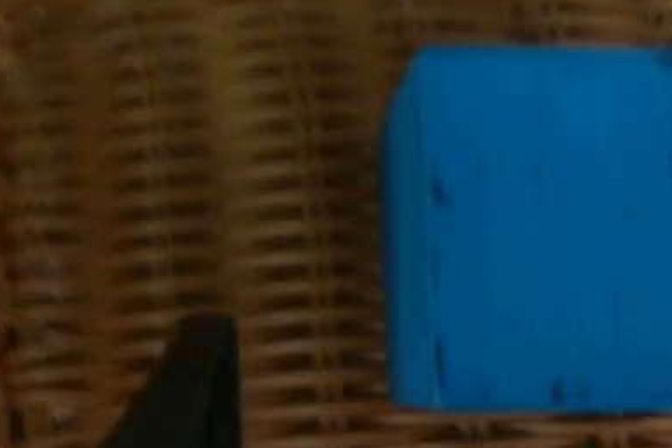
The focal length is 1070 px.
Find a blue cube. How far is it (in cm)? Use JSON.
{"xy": [578, 230], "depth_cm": 14.5}
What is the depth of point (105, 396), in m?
0.194
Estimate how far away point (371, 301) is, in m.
0.199
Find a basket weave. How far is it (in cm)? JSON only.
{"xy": [139, 86], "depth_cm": 21.0}
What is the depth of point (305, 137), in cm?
20.7
